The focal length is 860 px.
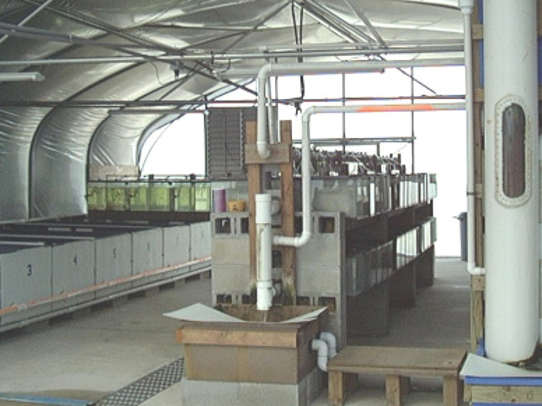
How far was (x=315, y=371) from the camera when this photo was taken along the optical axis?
672 cm

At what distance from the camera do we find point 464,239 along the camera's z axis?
52.8 ft

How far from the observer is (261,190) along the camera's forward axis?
7.22m

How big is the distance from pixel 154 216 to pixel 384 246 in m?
7.20

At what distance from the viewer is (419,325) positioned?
9.94m

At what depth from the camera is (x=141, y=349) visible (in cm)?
864

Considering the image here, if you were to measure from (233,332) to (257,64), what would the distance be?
10607mm

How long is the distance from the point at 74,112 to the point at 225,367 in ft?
36.2

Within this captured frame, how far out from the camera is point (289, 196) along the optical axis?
718 cm

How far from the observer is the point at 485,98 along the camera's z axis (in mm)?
5769

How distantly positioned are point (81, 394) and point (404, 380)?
257cm

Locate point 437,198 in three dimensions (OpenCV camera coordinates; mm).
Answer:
(3540, -89, 18100)

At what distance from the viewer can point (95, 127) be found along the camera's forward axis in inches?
680

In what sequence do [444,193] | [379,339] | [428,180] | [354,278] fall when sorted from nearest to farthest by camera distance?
[354,278], [379,339], [428,180], [444,193]

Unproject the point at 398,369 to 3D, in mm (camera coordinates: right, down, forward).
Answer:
(930, 1208, 6243)

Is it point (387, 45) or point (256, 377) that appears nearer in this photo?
point (256, 377)

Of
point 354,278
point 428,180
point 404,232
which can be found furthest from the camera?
point 428,180

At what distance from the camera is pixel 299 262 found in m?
7.29

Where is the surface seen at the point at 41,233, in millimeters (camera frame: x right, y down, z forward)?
(-3181, 424, 12021)

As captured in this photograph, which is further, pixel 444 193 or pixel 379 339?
pixel 444 193

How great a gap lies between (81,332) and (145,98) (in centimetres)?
928

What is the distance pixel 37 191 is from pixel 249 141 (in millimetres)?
9209

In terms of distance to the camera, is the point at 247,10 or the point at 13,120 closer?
the point at 247,10
